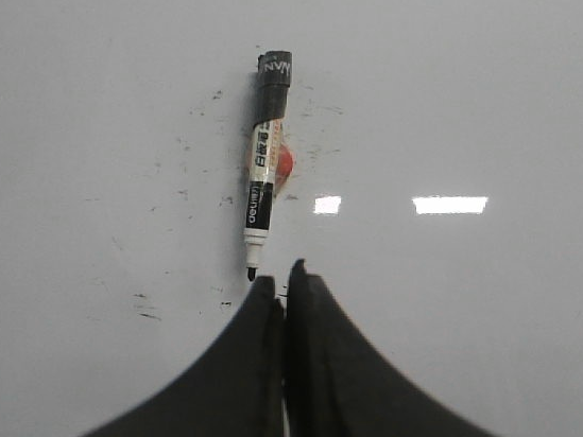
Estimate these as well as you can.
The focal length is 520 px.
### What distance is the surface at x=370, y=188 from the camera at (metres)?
0.333

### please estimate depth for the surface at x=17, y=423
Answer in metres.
0.327

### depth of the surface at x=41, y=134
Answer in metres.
0.326

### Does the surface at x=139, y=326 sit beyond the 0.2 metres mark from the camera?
yes

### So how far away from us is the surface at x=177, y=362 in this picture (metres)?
0.329

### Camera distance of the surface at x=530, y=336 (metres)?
0.332

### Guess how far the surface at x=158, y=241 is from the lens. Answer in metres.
0.327

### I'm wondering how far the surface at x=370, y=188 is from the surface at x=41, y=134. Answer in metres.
0.209

